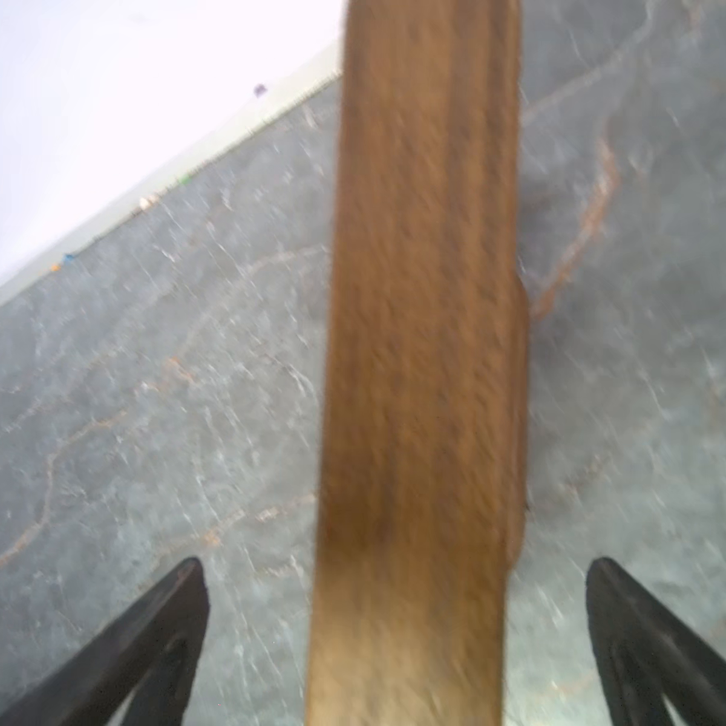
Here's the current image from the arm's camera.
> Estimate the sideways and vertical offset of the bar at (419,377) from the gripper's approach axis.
0.5 cm to the right; 4.0 cm up
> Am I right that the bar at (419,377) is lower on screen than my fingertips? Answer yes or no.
no
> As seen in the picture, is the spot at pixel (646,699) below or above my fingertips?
below
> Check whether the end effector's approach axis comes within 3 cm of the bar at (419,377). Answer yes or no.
no
